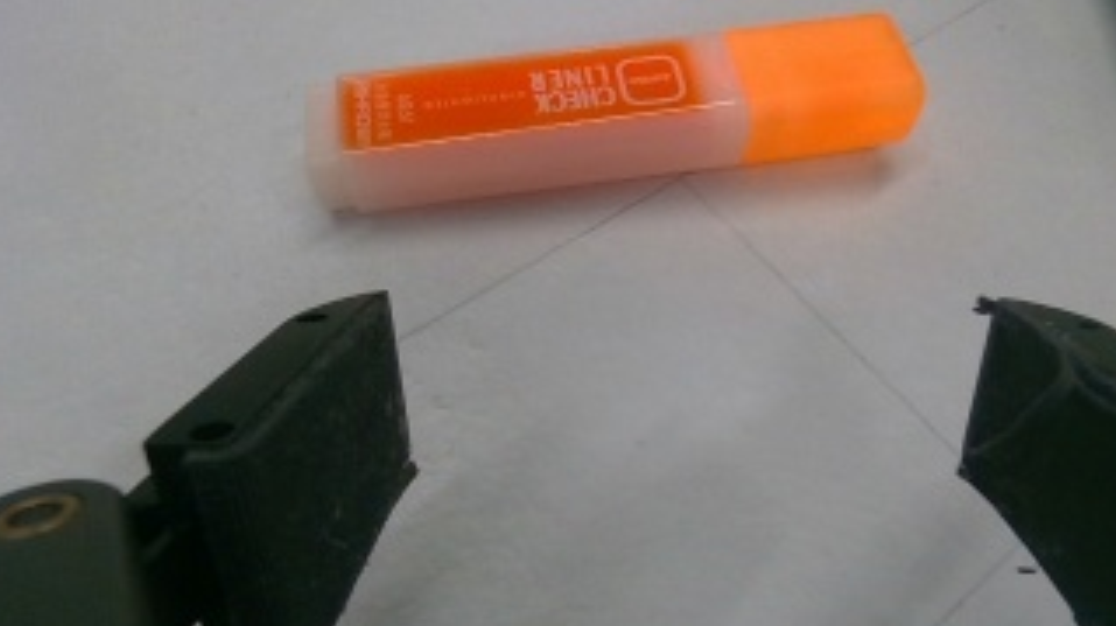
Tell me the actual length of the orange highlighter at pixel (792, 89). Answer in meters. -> 0.113 m
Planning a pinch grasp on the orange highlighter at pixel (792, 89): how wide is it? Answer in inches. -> 1.0 in
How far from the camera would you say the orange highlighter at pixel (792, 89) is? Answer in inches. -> 5.6 in
